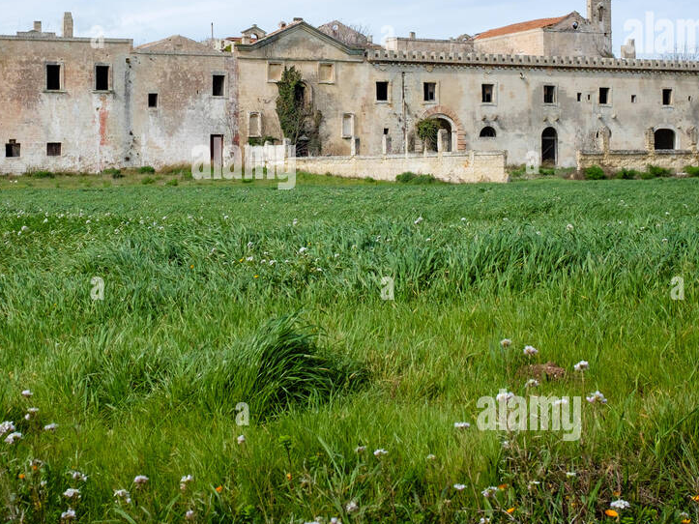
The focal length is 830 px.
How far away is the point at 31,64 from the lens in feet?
140

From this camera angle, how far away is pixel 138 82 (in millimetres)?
44944

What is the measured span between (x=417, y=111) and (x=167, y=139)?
15.1 m

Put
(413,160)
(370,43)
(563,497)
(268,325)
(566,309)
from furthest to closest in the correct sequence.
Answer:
(370,43) → (413,160) → (566,309) → (268,325) → (563,497)

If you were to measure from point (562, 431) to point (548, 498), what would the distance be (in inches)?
19.9

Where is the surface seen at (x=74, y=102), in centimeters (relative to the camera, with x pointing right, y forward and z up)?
(-1499, 4360, 869)

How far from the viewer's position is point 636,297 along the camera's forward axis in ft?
21.1

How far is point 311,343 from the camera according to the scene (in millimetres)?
4828

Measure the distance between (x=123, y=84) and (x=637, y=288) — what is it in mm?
41952

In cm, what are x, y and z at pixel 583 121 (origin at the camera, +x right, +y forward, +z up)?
(1469, 5445, 899)

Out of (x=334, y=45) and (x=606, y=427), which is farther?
(x=334, y=45)

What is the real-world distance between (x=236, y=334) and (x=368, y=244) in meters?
3.47

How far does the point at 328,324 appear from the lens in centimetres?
566

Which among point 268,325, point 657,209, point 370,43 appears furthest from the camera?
point 370,43

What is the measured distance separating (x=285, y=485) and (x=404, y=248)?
4.36 meters

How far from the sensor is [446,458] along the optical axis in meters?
3.47

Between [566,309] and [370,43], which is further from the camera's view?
[370,43]

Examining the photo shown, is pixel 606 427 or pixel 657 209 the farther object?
pixel 657 209

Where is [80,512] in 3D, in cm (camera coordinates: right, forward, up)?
(-100, 306, -94)

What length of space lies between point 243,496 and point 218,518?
14 centimetres

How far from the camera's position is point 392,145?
164ft

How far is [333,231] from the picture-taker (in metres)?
9.28

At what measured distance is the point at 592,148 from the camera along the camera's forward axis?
178 ft
